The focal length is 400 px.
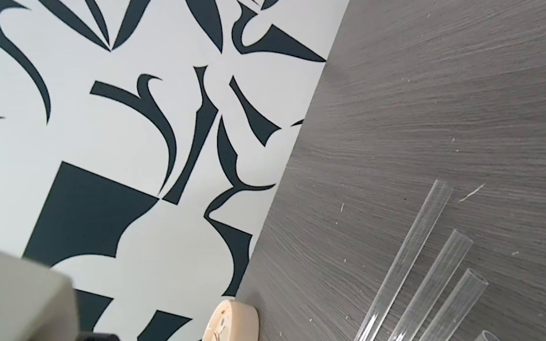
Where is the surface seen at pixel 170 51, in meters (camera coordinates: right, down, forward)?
(-0.148, -0.167, 0.693)

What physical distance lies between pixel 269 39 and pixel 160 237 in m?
0.36

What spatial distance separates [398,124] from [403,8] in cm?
18.0

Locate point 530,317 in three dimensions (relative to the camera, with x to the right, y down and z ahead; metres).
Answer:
(0.141, 0.075, 0.188)

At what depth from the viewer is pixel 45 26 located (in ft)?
2.14

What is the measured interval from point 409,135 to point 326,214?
0.510 ft

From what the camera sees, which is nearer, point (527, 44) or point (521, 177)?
point (521, 177)

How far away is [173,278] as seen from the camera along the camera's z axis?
0.71m

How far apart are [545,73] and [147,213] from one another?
59.9 centimetres

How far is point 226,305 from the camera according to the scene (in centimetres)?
58.2

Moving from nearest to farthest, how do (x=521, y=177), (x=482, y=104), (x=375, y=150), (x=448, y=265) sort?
(x=521, y=177) < (x=448, y=265) < (x=482, y=104) < (x=375, y=150)

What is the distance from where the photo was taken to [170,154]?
69.8 cm

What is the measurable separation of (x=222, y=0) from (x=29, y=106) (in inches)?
12.15

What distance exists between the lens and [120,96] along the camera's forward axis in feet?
2.23

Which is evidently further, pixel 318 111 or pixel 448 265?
pixel 318 111

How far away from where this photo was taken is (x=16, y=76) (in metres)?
0.65

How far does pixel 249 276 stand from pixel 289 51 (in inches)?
14.58

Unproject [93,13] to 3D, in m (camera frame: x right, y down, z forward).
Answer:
(-0.240, -0.201, 0.666)

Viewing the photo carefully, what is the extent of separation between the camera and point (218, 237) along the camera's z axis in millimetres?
721

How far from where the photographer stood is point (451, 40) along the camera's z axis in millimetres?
371

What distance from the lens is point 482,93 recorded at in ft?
0.98

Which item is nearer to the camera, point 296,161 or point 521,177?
point 521,177

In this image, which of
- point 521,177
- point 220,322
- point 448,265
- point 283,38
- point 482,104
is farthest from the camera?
point 283,38
